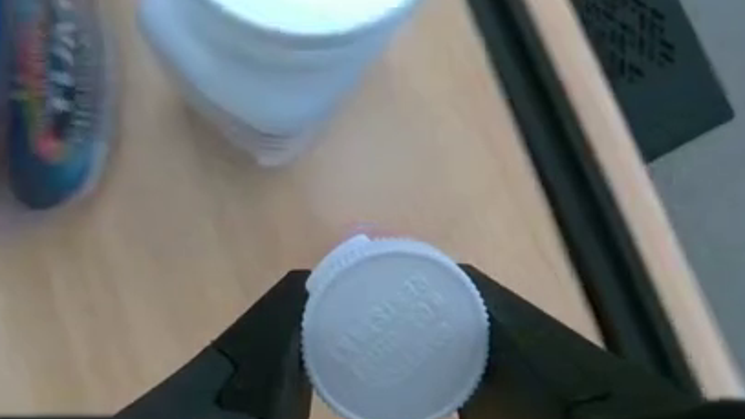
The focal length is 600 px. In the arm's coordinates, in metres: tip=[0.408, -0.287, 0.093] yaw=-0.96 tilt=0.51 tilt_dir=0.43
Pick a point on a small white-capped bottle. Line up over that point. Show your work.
Small white-capped bottle: pixel (392, 330)
Spot straight below the gripper: (372, 293)
Gap right in the picture ≈ -0.002 m
Gap up in the picture ≈ -0.005 m
Picture right, in the arm's axes = (cos(yaw), sin(yaw)) = (cos(-0.96), sin(-0.96)) = (0.574, -0.819)
Picture up, in the arm's axes = (-sin(yaw), cos(yaw)) = (0.819, 0.574)
Move = gap right * picture right + gap up * picture up = -0.002 * (0.574, -0.819) + (-0.005) * (0.819, 0.574) = (-0.005, -0.001) m
New position = tip + move = (0.408, -0.287) + (-0.005, -0.001) = (0.403, -0.288) m
Distance to move = sqrt((-0.005)^2 + (-0.001)^2) = 0.005 m
Lined up to begin with (within 0.02 m)? 0.005 < 0.02, so yes
